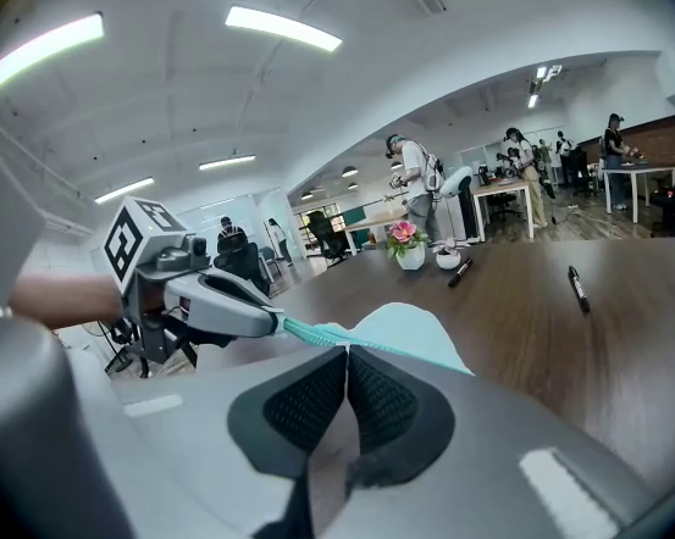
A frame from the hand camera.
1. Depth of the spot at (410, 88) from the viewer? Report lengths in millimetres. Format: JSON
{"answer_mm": 1770}
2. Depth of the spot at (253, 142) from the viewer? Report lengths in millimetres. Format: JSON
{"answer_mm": 3964}
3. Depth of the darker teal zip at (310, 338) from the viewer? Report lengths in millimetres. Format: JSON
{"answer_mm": 154}
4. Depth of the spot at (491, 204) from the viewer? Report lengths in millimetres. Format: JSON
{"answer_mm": 2774}
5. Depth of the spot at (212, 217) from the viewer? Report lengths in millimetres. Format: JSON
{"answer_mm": 4298}
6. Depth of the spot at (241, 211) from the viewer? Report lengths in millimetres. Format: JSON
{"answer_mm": 4692}
